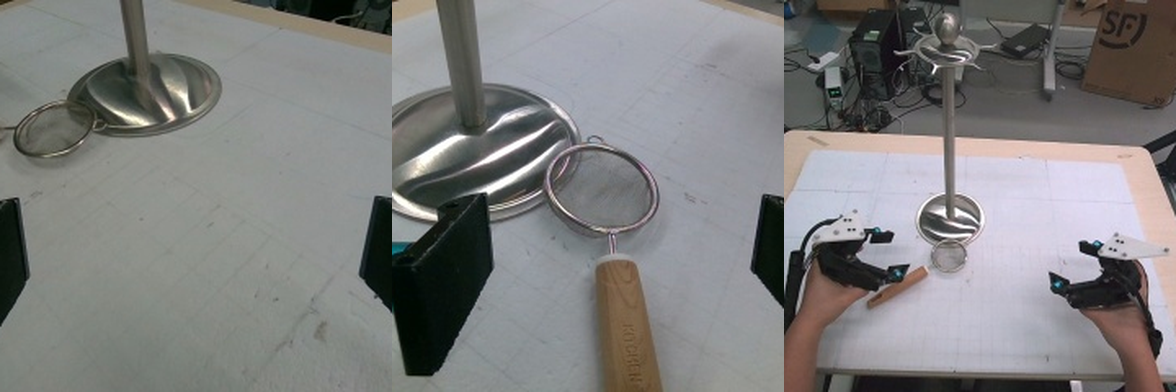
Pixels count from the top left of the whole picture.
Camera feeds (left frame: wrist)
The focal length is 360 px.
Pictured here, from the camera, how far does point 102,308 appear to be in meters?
0.19

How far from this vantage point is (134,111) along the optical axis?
0.31 meters

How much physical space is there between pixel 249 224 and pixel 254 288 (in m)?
0.04

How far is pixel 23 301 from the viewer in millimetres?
190

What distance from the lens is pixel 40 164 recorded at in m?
0.27

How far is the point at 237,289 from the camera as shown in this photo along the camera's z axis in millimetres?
196

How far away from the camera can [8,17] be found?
50.2cm

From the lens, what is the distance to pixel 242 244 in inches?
8.52

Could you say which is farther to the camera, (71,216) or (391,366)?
(71,216)

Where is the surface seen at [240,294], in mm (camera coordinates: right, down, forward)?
(23, 53, 194)

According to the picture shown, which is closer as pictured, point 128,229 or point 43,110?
point 128,229

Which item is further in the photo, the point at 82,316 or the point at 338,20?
the point at 338,20

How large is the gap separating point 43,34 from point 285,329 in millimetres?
458

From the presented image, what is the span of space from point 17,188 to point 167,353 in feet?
0.55

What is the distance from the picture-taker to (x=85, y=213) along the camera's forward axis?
0.23 m

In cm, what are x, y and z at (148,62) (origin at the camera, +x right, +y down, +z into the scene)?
(-4.5, -12.4, 32.8)

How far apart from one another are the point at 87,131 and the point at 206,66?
0.482 ft
